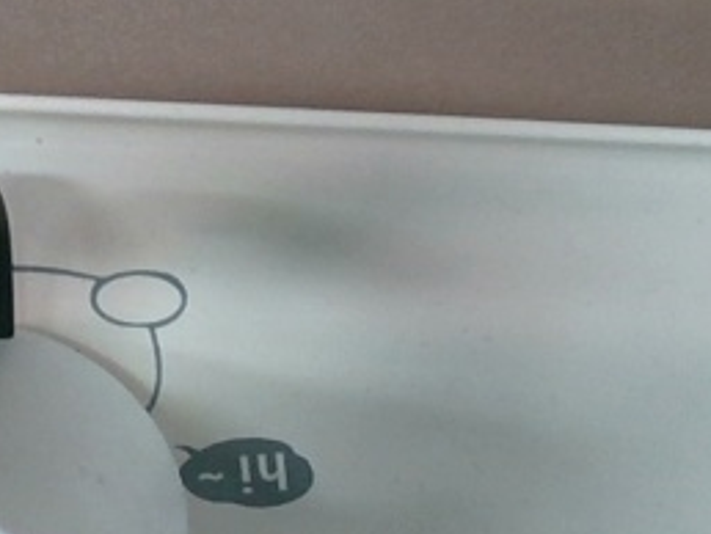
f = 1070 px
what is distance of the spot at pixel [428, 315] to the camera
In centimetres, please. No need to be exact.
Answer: 22 centimetres
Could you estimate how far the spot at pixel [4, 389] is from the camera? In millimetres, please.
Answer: 174 millimetres
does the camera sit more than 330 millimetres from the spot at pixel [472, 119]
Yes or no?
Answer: no
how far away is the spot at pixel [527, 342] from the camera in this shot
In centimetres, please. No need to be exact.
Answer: 22 centimetres
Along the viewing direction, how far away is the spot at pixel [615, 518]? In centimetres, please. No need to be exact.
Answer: 24 centimetres
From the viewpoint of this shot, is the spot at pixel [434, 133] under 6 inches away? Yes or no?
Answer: no
